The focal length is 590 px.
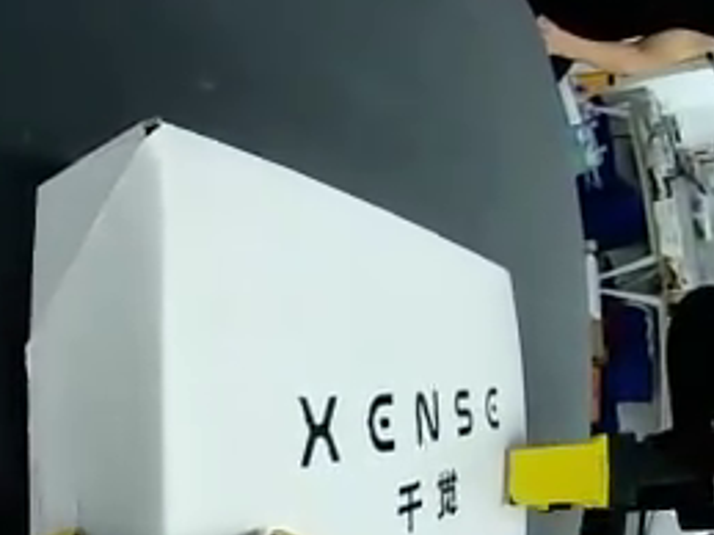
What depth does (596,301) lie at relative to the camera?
3.943 m

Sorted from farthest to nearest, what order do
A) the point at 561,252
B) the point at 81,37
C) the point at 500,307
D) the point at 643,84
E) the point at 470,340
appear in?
the point at 643,84
the point at 561,252
the point at 500,307
the point at 470,340
the point at 81,37

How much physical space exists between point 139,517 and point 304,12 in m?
0.207

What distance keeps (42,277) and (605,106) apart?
4.944 meters

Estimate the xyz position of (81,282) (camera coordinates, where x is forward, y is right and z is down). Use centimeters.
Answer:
(10.5, -5.3, 0.2)

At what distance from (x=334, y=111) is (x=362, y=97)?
0.029m

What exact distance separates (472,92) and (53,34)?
1.043 ft

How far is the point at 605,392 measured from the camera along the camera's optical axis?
4158 mm

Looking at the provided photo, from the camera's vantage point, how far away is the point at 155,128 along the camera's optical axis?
104 mm

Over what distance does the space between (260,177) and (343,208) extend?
3.1 centimetres

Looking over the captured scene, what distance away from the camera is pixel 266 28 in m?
0.205

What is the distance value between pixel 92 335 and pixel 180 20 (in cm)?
11.3

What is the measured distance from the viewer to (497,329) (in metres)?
0.225

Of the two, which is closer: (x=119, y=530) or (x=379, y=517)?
(x=119, y=530)

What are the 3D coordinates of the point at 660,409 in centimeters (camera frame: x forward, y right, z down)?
(397.0, 241.0, 97.0)

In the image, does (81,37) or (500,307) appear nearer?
(81,37)

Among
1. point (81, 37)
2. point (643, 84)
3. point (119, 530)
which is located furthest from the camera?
point (643, 84)

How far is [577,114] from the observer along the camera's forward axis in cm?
152.2

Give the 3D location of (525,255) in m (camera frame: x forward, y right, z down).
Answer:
(0.431, 0.129, -0.011)

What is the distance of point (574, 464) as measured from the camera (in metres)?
0.208

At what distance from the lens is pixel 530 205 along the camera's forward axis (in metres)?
0.473

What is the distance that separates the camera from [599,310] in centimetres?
403.0

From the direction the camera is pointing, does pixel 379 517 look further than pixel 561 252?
No
